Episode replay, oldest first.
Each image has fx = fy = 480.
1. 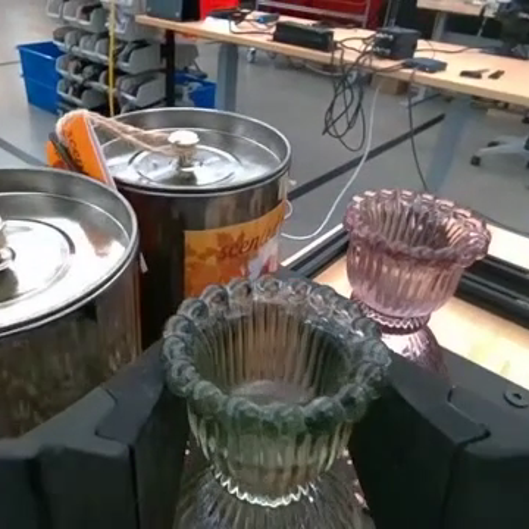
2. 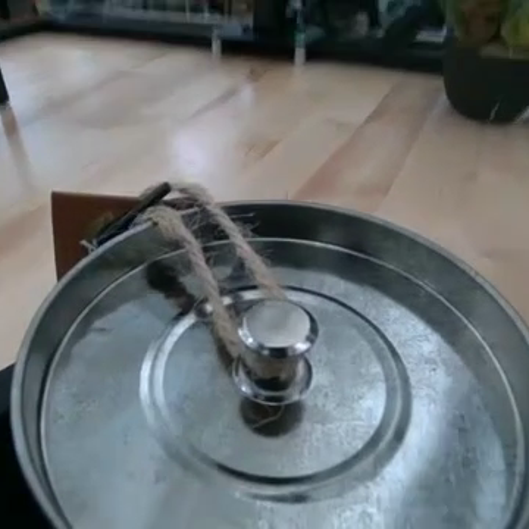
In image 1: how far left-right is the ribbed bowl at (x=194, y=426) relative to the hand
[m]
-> Left 0.015 m.
